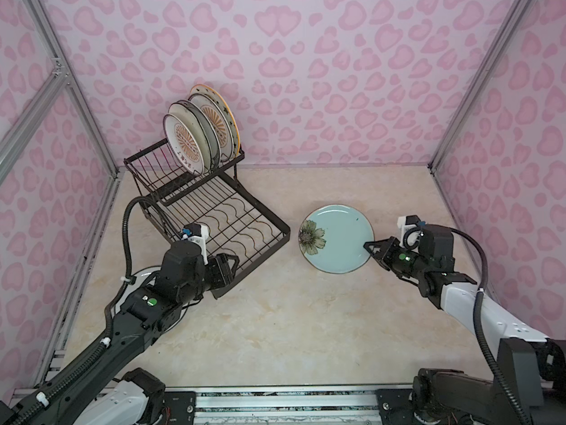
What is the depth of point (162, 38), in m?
0.92
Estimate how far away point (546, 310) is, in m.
0.81
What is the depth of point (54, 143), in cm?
94.7
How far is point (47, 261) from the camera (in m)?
0.91
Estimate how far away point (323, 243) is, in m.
0.92
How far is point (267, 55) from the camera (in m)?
0.96
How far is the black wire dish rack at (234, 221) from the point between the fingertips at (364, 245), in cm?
39.4
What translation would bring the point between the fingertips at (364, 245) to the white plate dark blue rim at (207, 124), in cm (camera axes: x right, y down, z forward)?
-40.4, -30.2, -5.6
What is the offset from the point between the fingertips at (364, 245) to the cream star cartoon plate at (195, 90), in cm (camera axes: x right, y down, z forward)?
-44.5, -41.1, 1.8
